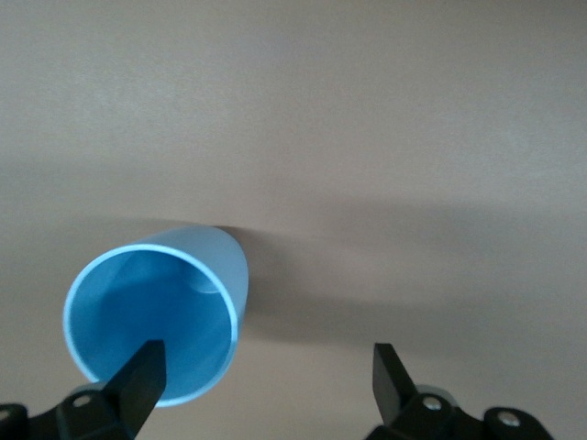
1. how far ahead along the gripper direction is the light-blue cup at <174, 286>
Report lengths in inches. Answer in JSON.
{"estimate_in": 3.5}
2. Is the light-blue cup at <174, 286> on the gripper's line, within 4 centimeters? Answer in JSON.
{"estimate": false}
